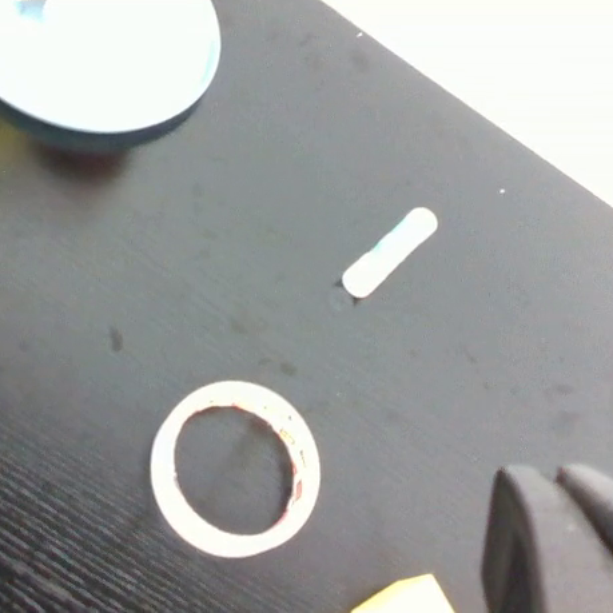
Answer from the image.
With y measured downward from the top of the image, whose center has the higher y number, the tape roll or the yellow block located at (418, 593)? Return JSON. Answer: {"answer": "the yellow block"}
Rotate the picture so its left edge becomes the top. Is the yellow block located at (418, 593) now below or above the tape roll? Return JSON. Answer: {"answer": "below"}
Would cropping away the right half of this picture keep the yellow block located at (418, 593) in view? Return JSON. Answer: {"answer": "no"}
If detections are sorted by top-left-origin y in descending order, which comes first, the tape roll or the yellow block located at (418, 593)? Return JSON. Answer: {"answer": "the yellow block"}
